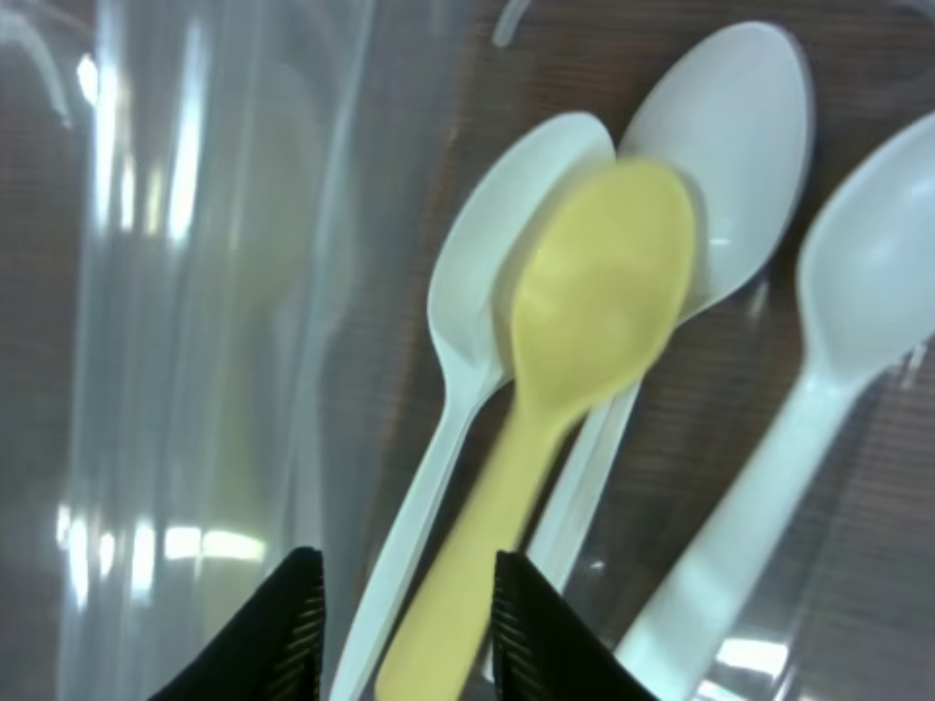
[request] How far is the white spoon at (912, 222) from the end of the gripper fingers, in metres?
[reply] 0.124 metres
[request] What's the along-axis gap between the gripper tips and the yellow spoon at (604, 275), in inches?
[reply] 2.1 inches
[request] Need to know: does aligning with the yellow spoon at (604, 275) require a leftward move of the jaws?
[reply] no
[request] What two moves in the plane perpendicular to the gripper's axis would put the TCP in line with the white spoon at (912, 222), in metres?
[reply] right: 0.103 metres, up: 0.042 metres
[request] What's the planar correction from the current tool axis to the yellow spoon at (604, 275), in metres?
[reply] right: 0.041 metres, up: 0.031 metres
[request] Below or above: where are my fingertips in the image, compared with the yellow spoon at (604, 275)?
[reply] below
